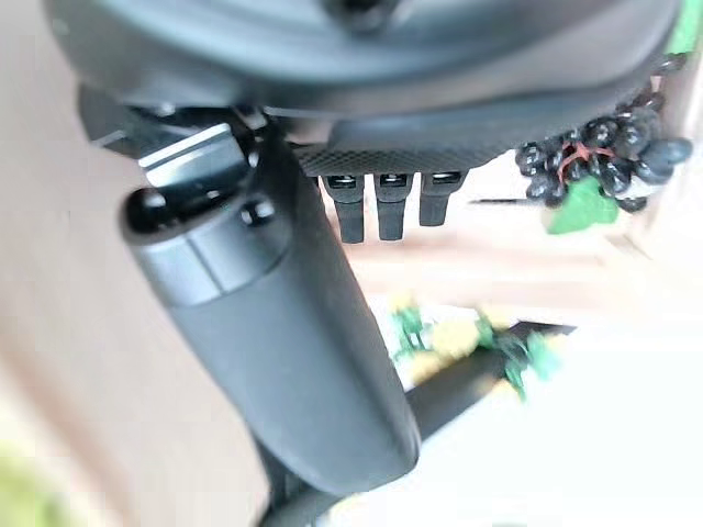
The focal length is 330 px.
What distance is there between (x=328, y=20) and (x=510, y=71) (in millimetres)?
26

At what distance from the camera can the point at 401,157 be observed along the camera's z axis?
3.46 inches

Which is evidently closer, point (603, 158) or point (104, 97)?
point (104, 97)

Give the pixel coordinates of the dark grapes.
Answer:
(599, 148)

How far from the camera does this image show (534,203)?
30.4 centimetres

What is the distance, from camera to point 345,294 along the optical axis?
70 mm

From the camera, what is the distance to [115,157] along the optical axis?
0.172 meters

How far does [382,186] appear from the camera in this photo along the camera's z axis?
0.481 ft

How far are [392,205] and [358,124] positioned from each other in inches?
4.22

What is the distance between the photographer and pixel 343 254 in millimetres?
75

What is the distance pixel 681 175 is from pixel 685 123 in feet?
0.107

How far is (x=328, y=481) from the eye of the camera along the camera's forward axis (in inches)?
3.23

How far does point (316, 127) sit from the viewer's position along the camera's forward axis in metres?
0.060

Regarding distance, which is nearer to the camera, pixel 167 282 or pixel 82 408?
pixel 167 282

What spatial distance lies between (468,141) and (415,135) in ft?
0.042

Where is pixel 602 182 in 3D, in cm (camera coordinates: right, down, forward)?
(17.2, -6.0, 22.5)

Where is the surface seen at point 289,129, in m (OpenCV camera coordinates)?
(-0.011, -0.027, 0.062)

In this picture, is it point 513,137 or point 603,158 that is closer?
point 513,137
